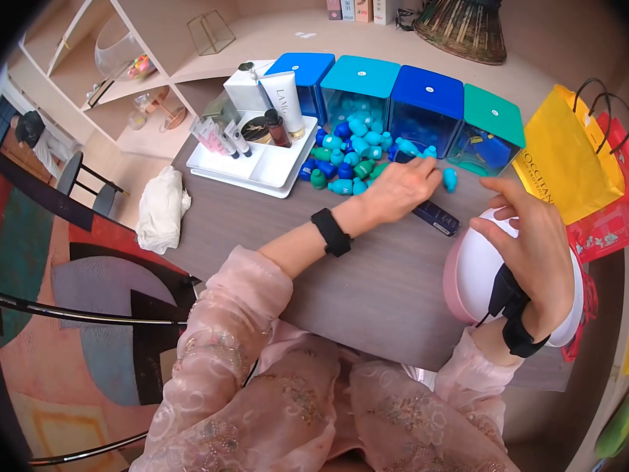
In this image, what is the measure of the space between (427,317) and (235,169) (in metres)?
0.446

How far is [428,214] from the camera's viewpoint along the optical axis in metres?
0.359

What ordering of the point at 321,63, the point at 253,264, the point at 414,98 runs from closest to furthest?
the point at 253,264, the point at 414,98, the point at 321,63

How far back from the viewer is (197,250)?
0.438 meters

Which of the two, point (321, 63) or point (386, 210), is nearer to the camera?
point (386, 210)

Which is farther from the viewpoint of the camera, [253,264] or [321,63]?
[321,63]

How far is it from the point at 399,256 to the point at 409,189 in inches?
5.05

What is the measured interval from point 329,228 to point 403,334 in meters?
0.198

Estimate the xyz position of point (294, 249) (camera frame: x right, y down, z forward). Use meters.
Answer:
(-0.024, 0.016, 0.285)

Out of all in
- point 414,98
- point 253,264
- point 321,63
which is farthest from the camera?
point 321,63

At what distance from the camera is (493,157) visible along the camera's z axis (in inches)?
12.75

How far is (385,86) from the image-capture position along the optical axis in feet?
1.100

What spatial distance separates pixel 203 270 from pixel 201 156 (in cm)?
26.2

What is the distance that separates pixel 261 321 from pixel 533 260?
0.284 metres

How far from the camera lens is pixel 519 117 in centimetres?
27.7

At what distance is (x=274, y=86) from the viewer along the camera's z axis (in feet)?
1.122

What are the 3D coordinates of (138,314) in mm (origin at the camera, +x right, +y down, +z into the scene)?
(-615, 261, 644)

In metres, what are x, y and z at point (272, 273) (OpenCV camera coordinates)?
(-0.049, 0.043, 0.275)

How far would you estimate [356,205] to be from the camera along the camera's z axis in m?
0.293

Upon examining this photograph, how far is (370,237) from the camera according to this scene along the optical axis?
1.247 ft

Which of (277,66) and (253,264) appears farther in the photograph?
(277,66)

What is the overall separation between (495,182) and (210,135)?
46.6 cm

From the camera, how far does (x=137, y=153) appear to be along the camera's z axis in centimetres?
144.0
